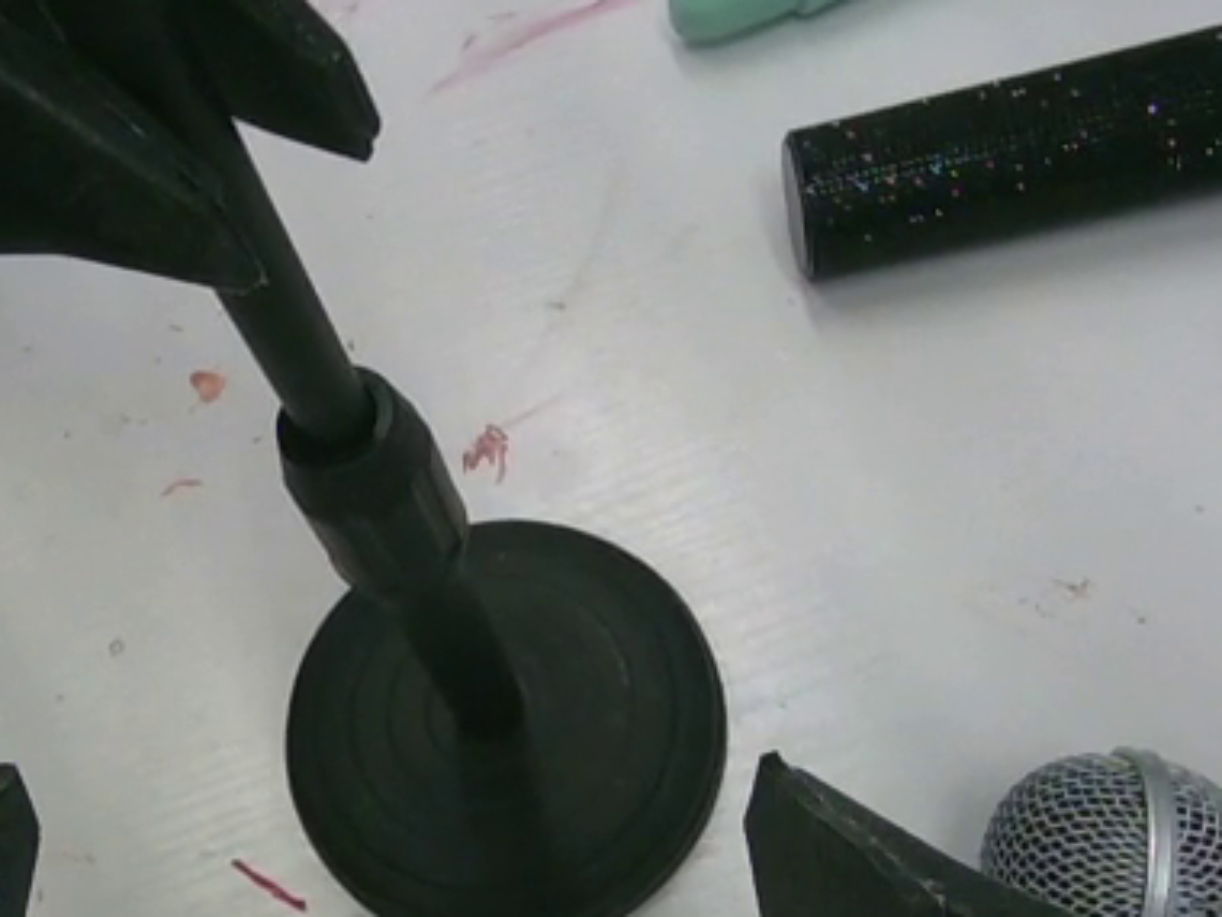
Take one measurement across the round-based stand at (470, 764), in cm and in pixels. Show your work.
True size ≈ 10.8 cm
Endpoints: (317, 845), (704, 642)
Size in pixels = √((704 - 317)² + (845 - 642)²) = 437 px
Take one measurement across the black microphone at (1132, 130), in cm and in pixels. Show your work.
True size ≈ 3.8 cm
Endpoints: (1112, 51), (1150, 201)
Size in pixels = √((1150 - 1112)² + (201 - 51)²) = 155 px
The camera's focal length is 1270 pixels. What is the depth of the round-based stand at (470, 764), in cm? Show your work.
Depth = focal length × true size / size in pixels = 1270 × 10.8 / 437 = 31.4 cm
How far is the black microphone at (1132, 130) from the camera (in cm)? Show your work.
Depth = focal length × true size / size in pixels = 1270 × 3.8 / 155 = 31.1 cm
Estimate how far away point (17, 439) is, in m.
0.393
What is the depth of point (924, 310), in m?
0.339
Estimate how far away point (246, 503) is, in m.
0.364
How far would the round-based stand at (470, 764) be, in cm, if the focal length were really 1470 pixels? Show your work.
Depth = focal length × true size / size in pixels = 1470 × 10.8 / 437 = 36.3 cm
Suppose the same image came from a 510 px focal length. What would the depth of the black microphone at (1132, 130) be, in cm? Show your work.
Depth = focal length × true size / size in pixels = 510 × 3.8 / 155 = 12.5 cm
